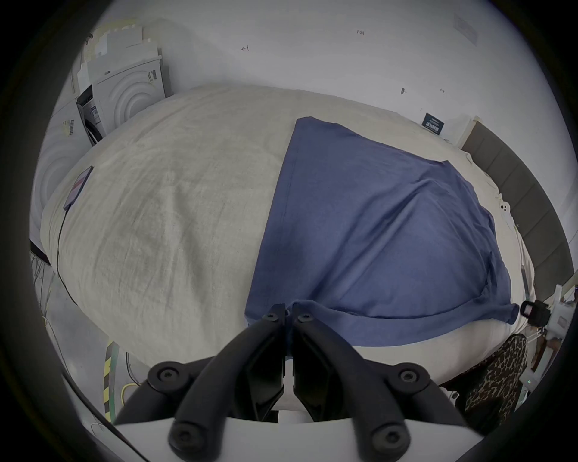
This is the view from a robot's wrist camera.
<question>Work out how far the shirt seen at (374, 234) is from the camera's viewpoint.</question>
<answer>0.214 m</answer>
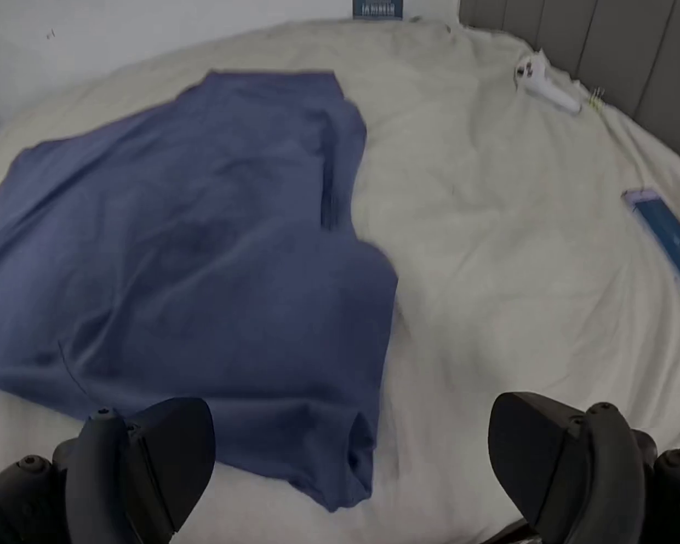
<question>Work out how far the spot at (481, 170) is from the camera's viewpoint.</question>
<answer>0.265 m</answer>
